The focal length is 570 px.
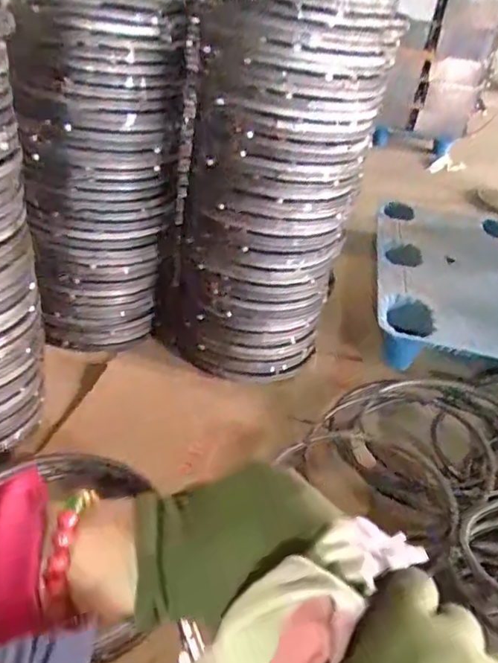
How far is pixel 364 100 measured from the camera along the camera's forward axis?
47.25 inches

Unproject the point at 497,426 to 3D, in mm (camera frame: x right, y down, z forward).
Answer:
(622, 238, 1451)

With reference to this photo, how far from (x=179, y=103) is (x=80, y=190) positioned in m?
0.319

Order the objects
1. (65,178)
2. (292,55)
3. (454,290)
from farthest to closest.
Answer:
(454,290) → (65,178) → (292,55)

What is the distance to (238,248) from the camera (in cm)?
136.1

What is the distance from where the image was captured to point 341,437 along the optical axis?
1.314 metres

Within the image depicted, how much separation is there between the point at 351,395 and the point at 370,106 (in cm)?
70.1

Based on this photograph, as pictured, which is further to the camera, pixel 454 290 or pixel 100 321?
pixel 454 290

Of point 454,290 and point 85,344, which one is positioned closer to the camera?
point 85,344

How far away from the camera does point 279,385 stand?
1551 millimetres

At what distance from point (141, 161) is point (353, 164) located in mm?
502

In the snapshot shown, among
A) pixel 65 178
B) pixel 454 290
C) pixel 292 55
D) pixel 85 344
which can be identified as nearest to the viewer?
pixel 292 55

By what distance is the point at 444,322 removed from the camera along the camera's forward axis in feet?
6.570

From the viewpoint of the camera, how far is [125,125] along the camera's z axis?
4.396 ft

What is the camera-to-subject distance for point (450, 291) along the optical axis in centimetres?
218.7

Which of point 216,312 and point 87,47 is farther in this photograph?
point 216,312

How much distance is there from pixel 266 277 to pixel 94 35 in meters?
0.648

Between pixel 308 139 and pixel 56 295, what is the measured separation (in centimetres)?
73.7

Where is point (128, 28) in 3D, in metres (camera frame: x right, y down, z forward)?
(-0.263, -0.658, 1.249)

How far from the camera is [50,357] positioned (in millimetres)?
1382

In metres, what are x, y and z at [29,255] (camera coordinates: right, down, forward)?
(-0.440, -0.151, 1.135)

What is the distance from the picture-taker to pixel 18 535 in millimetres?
267

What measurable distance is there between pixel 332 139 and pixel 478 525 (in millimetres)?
835
